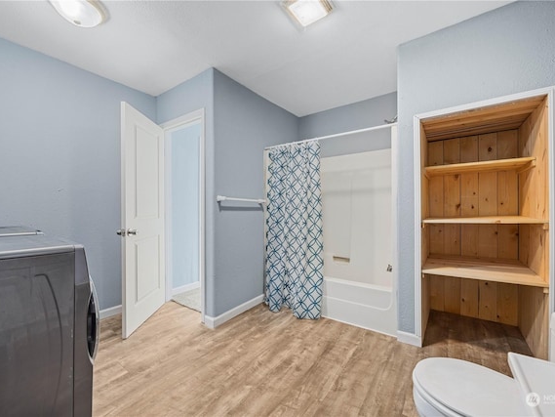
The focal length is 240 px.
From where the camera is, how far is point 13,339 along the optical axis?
689 millimetres

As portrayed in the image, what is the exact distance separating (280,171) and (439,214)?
160cm

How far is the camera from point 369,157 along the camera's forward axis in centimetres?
272

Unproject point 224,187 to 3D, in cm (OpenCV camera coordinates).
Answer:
(-49, -19, 229)

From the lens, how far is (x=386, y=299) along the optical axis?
1.98 m

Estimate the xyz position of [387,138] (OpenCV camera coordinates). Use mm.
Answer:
(1227, -775, 2657)

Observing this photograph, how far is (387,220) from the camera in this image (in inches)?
103

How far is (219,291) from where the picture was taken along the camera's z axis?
2.21 metres

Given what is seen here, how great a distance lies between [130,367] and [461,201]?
290 cm

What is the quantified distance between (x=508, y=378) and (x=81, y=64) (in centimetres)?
348

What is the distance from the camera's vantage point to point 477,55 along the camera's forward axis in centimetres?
157

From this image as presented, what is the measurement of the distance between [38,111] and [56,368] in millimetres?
2152

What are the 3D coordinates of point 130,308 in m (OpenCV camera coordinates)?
(-1.20, 0.82, 2.04)

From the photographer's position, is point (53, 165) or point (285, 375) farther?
point (53, 165)

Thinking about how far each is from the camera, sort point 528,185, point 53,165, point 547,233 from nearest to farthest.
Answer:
point 547,233 < point 528,185 < point 53,165

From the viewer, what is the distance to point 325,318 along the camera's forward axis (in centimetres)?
229

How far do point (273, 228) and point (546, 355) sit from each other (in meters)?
2.17

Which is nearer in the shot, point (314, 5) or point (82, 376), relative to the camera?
point (82, 376)

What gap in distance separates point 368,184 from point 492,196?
3.56 feet

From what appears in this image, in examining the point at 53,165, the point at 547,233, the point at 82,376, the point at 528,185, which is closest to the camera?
the point at 82,376

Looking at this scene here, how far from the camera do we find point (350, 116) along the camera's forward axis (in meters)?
2.93

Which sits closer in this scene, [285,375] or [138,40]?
[285,375]

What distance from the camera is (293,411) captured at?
1.26m
